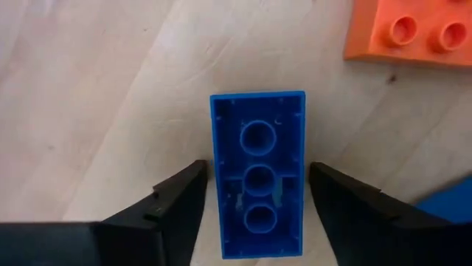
<question>Out of reach or not: with a 200 mm straight-line reach from the fingertips, is the orange brick at 420,29 out of reach? Answer yes or no.</question>
<answer>No.</answer>
<question>Compared with the orange brick at 420,29, is the blue brick at 257,174 down or up in the picture?</question>
<answer>down</answer>
<question>Which way must the blue brick at 257,174 move to reach the orange brick at 420,29, left or right?</question>
<answer>right</answer>
